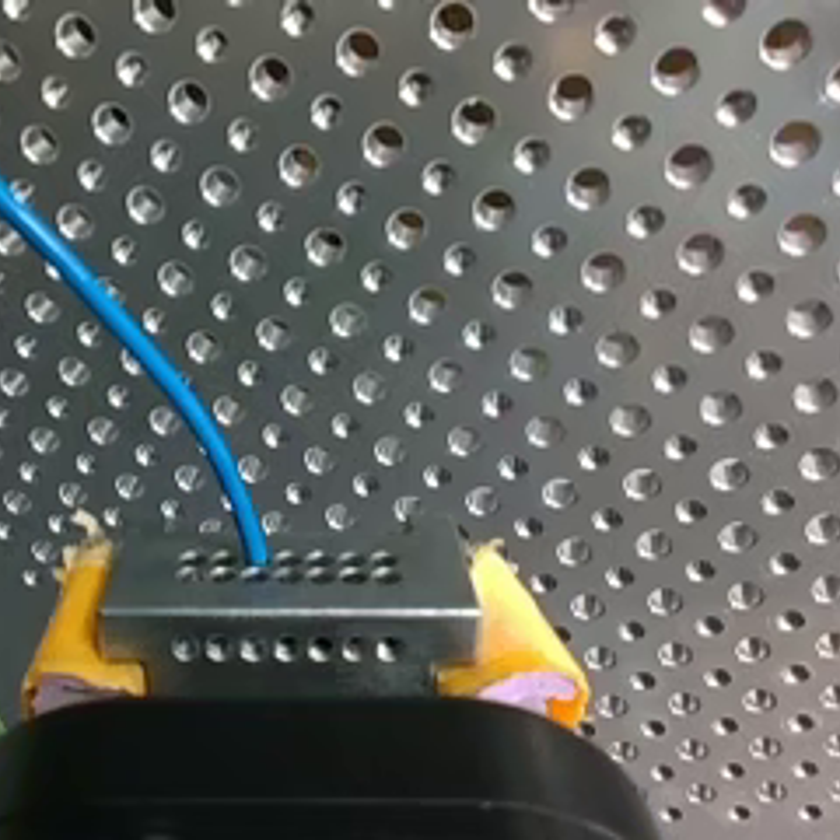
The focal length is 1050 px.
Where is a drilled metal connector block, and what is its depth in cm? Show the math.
Position in the image: (334, 621)
Opposite edges: (102, 629), (475, 603)
Size in pixels = √((475 − 102)² + (629 − 603)²) = 374 px
Physical size ≈ 4.0 cm
Depth = focal length × physical size / size in pixels = 1050 × 4.0 / 374 = 11.2 cm
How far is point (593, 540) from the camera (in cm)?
28.1
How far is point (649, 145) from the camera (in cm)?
21.9
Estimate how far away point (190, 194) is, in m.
0.25
